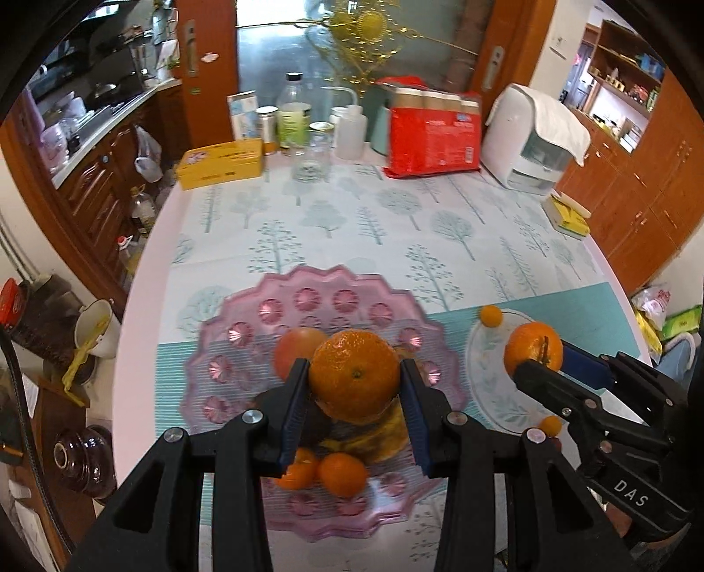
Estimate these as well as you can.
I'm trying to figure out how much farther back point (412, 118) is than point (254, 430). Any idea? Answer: 371 mm
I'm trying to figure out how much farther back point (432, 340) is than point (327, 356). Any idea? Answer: 170 mm
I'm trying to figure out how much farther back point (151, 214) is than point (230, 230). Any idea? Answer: 821 mm
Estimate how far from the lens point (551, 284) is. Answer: 440 mm
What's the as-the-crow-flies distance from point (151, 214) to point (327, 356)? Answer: 1701 mm
